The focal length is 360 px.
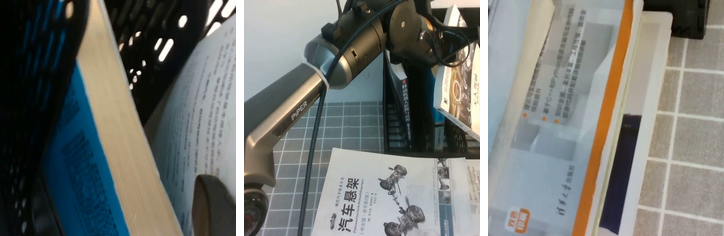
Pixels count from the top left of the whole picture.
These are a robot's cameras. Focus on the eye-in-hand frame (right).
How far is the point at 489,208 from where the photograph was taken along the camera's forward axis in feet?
0.775

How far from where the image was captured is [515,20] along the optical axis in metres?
0.234

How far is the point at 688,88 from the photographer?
0.305 metres

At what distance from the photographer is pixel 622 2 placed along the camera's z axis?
244mm

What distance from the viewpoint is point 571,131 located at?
0.234 m

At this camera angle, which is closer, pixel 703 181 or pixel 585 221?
pixel 585 221

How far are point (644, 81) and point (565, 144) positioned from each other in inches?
3.06

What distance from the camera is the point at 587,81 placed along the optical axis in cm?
23.9

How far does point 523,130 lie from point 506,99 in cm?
2.4

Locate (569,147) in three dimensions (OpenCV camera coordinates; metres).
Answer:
(-0.023, 0.019, 0.232)

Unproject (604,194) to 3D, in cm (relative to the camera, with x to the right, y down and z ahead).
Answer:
(-0.1, 5.3, 25.5)

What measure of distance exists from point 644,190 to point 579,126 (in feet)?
0.313

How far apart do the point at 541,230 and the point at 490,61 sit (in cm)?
11.0

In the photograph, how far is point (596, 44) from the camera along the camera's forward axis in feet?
0.797

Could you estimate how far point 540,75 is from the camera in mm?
247

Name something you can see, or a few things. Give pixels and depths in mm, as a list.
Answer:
- grey tiled table [705,170]: 288 mm
